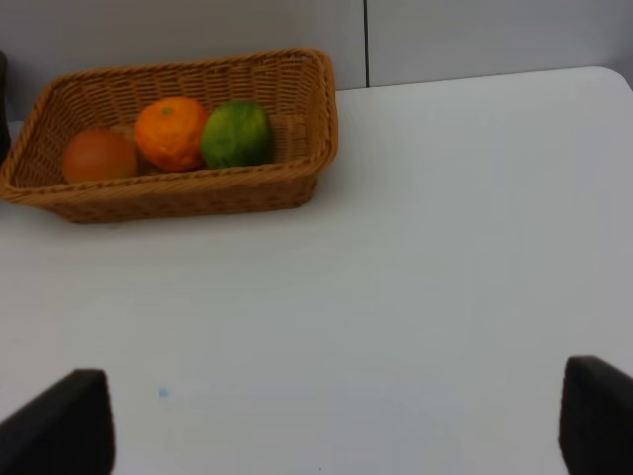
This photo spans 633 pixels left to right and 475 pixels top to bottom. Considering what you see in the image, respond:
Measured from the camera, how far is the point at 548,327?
432mm

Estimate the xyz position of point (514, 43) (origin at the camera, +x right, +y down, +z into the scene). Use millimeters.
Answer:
(209, -208, 629)

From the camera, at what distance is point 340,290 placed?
476 millimetres

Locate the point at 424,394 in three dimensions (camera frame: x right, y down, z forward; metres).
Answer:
(0.074, 0.103, 0.406)

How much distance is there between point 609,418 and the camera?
100mm

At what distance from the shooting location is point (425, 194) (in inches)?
21.33

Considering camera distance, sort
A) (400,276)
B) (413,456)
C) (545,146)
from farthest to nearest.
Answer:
(545,146) → (400,276) → (413,456)

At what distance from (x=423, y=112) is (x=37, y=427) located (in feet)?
1.903

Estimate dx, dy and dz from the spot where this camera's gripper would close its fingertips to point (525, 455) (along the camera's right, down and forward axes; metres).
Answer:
(0.125, 0.101, 0.252)

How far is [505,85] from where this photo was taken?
2.109ft

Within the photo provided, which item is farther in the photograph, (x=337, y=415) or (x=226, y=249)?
(x=226, y=249)

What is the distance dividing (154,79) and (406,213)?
11.71 inches

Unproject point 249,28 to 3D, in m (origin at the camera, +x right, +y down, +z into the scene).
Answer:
(-0.066, -0.217, 0.608)

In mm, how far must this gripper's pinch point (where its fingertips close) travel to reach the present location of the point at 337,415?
296

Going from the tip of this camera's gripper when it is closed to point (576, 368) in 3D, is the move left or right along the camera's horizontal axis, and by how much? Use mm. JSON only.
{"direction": "right", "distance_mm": 44}

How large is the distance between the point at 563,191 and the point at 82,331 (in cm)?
42.0

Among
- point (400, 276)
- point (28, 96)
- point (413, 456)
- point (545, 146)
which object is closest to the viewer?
point (413, 456)

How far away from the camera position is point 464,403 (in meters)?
0.399

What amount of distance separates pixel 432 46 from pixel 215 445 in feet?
1.490

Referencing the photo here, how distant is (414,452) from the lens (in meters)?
0.380

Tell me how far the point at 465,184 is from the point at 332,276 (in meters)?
0.157

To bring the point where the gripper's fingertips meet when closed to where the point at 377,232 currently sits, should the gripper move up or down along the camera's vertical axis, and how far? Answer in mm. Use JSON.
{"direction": "up", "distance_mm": 39}

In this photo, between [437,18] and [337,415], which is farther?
[437,18]

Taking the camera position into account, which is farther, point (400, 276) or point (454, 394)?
point (400, 276)

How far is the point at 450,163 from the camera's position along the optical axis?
22.31 inches

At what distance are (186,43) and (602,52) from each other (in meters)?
0.439

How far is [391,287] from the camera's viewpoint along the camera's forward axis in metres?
0.472
